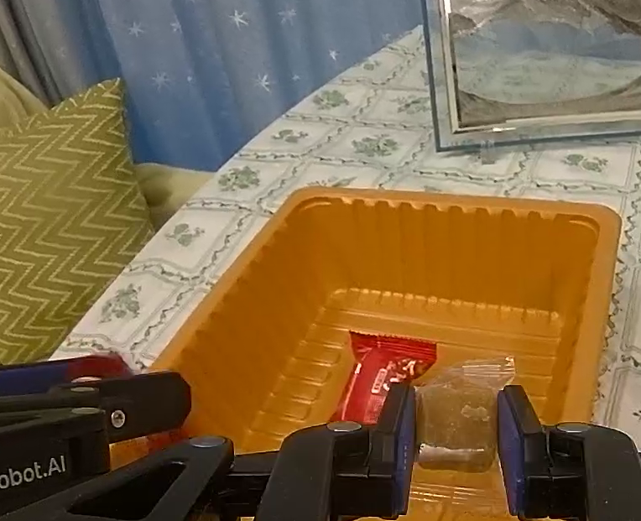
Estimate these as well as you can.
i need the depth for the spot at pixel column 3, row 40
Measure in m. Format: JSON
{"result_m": 1.209}
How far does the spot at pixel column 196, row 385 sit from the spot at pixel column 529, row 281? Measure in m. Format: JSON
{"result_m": 0.201}
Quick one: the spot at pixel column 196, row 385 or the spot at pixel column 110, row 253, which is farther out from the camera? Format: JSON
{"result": "spot at pixel column 110, row 253"}
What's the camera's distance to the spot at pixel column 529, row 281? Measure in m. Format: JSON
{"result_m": 0.360}
